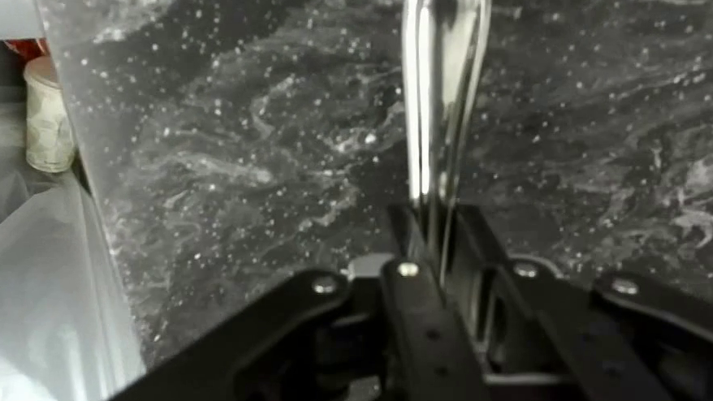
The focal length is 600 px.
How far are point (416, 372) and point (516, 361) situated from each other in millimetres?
40

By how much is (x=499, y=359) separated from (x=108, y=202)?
13.8 cm

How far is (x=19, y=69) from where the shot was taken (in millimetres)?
764

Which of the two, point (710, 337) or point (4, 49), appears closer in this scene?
point (710, 337)

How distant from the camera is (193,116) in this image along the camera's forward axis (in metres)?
0.187

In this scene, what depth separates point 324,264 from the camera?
0.208 metres

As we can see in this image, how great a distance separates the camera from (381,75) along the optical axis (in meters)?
0.180

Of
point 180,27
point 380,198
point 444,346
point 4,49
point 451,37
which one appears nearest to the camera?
point 444,346

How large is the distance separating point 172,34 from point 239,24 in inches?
0.82

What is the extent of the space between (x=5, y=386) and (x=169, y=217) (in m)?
0.383

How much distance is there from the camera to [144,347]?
0.225 meters

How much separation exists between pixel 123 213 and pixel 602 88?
0.159 meters

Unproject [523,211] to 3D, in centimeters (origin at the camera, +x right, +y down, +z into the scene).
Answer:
(5.4, 0.3, 19.8)

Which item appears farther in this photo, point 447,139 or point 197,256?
point 197,256

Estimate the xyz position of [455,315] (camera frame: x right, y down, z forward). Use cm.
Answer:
(1.7, 2.0, 10.6)

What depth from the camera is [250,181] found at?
0.641ft

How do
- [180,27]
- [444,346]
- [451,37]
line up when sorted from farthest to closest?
[180,27], [451,37], [444,346]

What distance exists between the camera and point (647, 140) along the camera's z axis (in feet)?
0.613

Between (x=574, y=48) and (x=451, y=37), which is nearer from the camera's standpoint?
(x=451, y=37)

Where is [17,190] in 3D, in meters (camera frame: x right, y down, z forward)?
(-0.419, -0.013, 0.717)

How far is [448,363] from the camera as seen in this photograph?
0.302 ft

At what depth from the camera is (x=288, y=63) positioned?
0.179 meters

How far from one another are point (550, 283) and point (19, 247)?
613 millimetres
